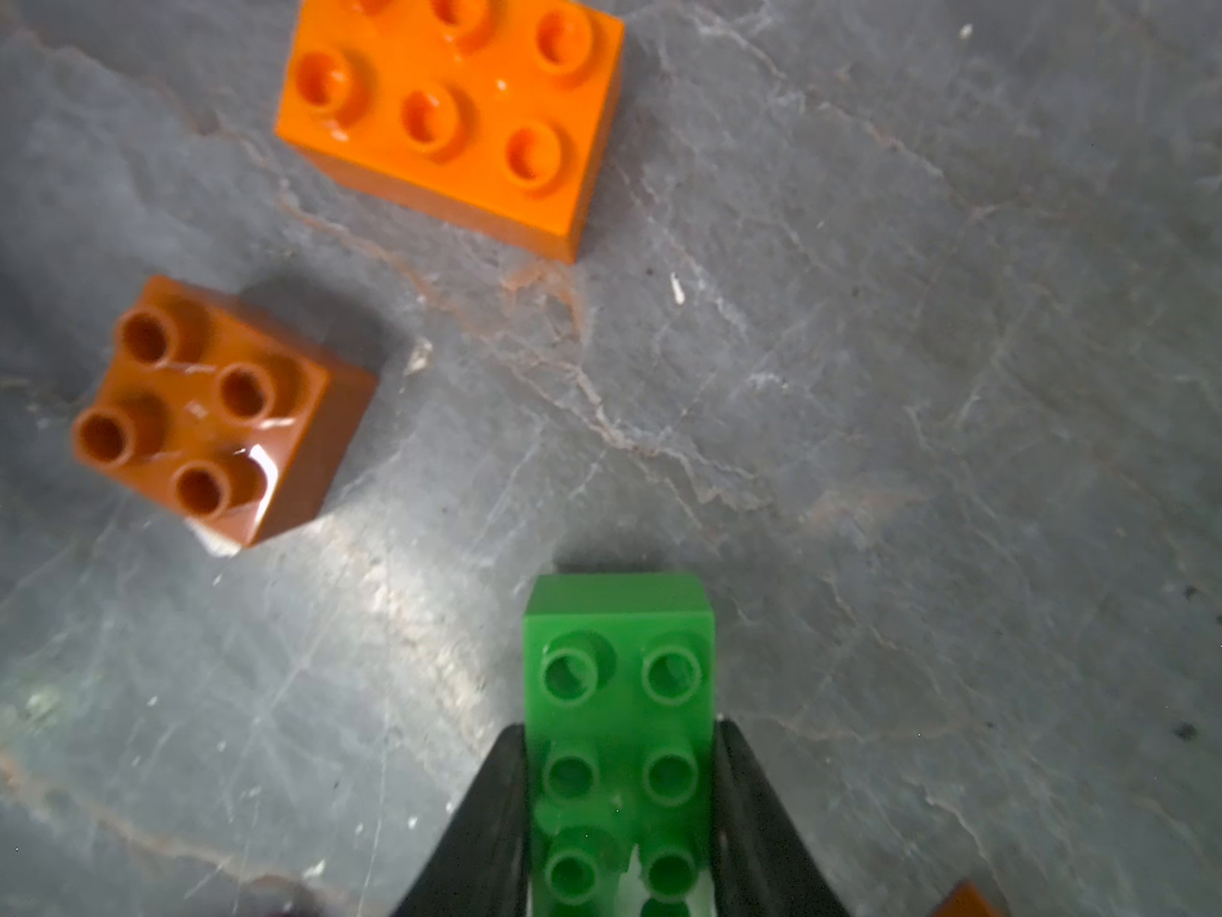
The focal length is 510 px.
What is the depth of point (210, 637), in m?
0.107
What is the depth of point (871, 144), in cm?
10.1
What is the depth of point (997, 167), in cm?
10.2
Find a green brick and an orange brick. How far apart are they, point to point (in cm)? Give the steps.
Green brick: at (618, 632), depth ≈ 8.2 cm
Orange brick: at (450, 103), depth ≈ 7.8 cm
Difference across the image ≈ 8.0 cm
Depth difference = 8.2 - 7.8 = 0.4 cm
Total distance = √(difference across the image² + depth difference²) = √(8.0² + 0.4²) = 8.0 cm
